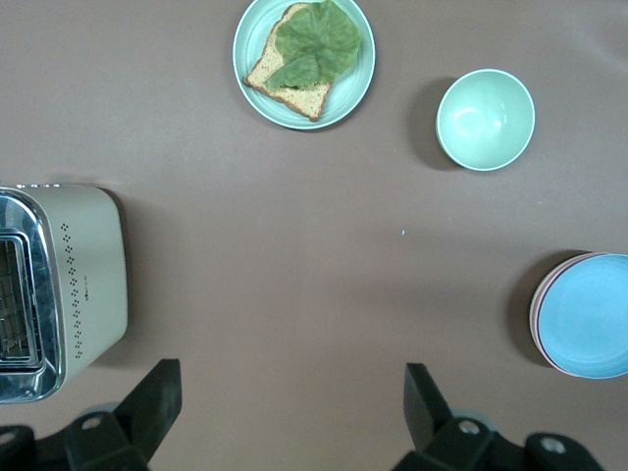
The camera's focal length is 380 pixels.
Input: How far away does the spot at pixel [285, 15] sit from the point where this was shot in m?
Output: 0.530 meters.
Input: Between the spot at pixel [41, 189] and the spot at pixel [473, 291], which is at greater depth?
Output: The spot at pixel [473, 291].
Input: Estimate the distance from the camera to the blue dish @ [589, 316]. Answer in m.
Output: 0.592 meters.
